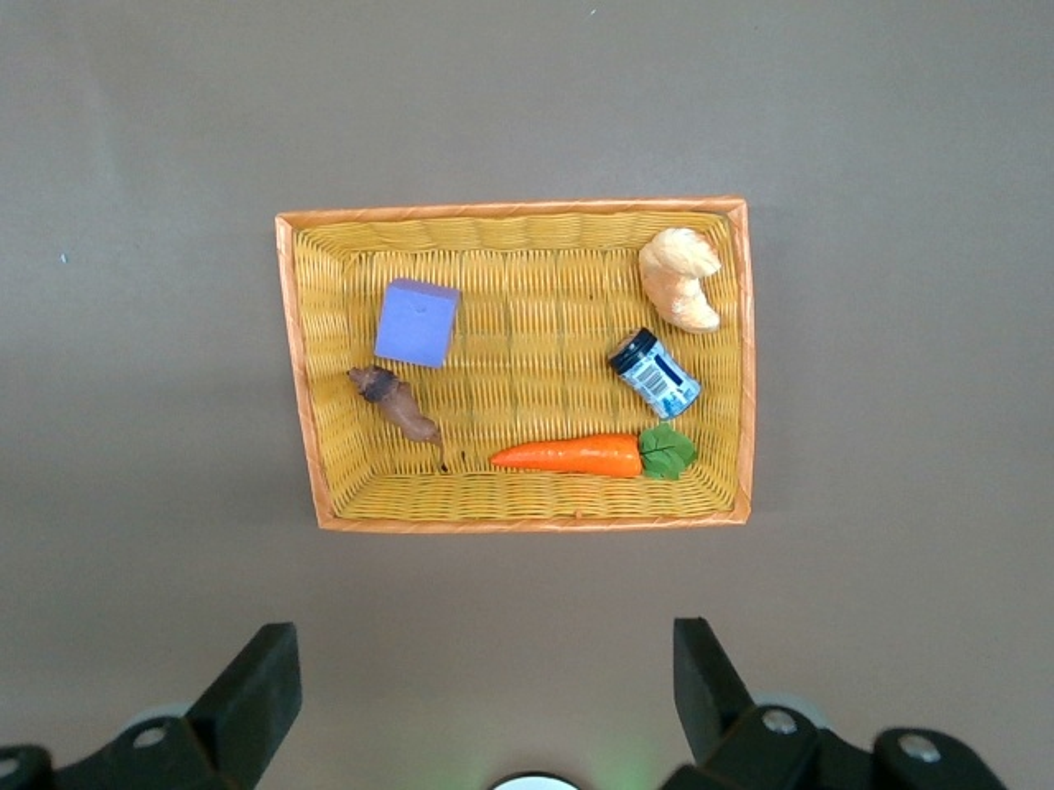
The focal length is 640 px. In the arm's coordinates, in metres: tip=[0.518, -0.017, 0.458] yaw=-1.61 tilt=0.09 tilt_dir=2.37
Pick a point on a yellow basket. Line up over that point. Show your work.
Yellow basket: at (303, 381)
Going straight down, the gripper lands at: (543, 373)
Error right in the image ≈ -0.206 m
Error up in the image ≈ 0.004 m
Image right, in the arm's axes = (cos(yaw), sin(yaw)) = (cos(-1.61), sin(-1.61)) = (-0.039, -0.999)
Image up, in the arm's axes = (-sin(yaw), cos(yaw)) = (0.999, -0.039)
Move = error right × image right + error up × image up = -0.206 × (-0.039, -0.999) + 0.004 × (0.999, -0.039) = (0.012, 0.206) m
Goal = tip + move = (0.518, -0.017) + (0.012, 0.206) = (0.530, 0.189) m
Length of the move = √(0.012² + 0.206²) = 0.206 m
Lined up before the move (within 0.02 m)? 0.206 ≥ 0.02, so no
